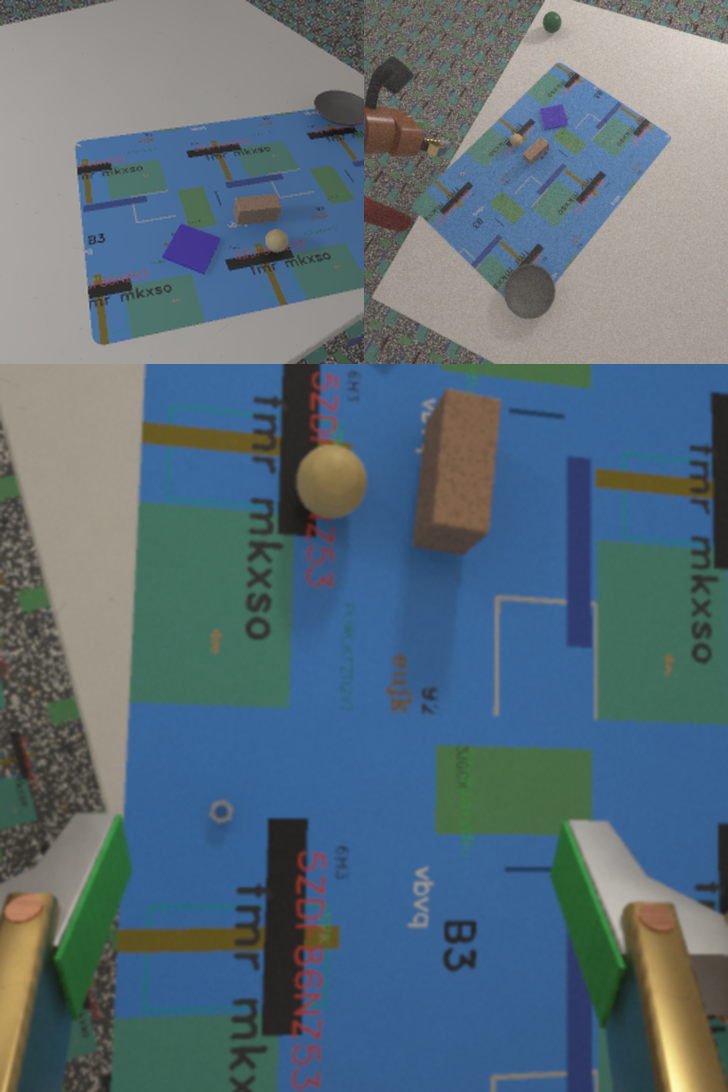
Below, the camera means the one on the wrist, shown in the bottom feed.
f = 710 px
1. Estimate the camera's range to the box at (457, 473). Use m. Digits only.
0.328
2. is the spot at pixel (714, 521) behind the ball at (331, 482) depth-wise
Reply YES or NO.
YES
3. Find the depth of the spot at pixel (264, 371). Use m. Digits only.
0.349
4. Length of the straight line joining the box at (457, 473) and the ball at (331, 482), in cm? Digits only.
5.9
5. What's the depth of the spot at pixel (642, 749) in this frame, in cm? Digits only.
38.0
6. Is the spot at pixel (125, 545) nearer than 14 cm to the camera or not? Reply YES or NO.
NO
